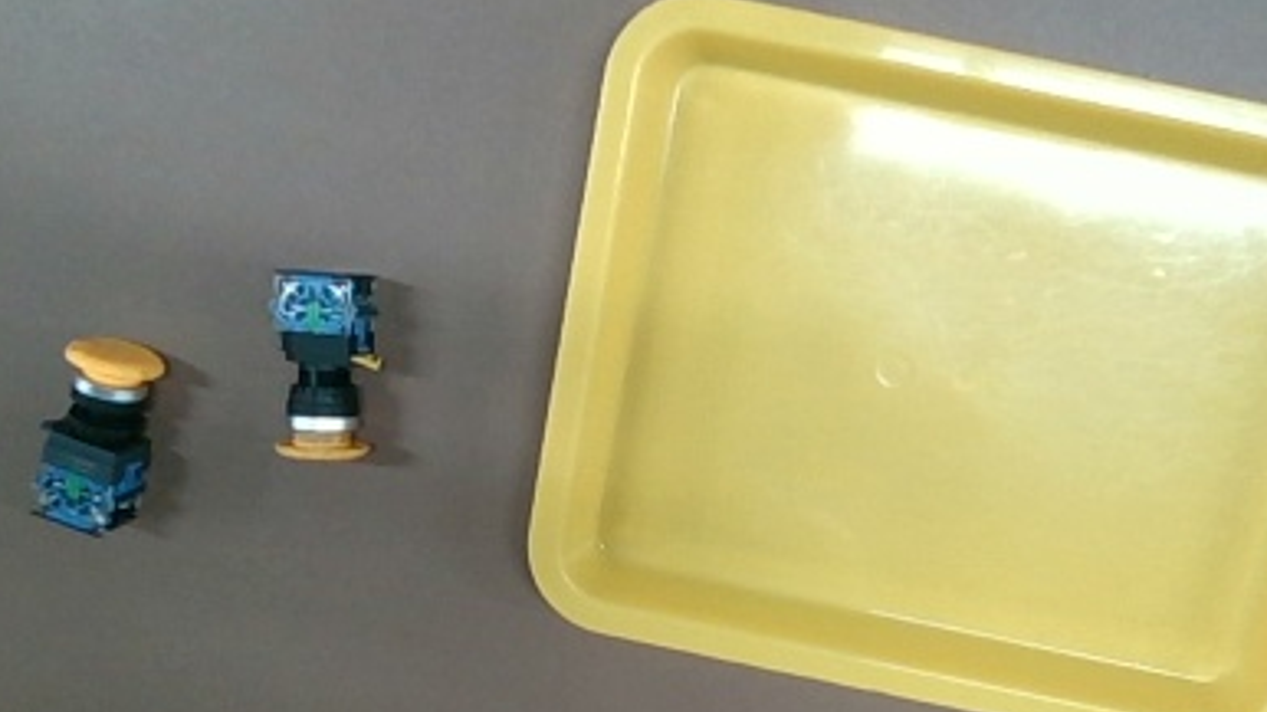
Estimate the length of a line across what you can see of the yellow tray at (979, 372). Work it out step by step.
Physical size ≈ 26.2 cm
Edge pixels: (913, 698), (1043, 65)
Apparent size = √((1043 − 913)² + (698 − 65)²) = 646 px
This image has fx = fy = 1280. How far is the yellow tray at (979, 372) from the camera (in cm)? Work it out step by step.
Distance = focal length × physical size / apparent size = 1280 × 26.2 / 646 = 51.9 cm
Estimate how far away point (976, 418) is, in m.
0.539
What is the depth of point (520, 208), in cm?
53.6
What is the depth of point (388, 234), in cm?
54.2
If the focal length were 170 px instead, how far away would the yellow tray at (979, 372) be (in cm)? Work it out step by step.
Distance = focal length × physical size / apparent size = 170 × 26.2 / 646 = 6.9 cm
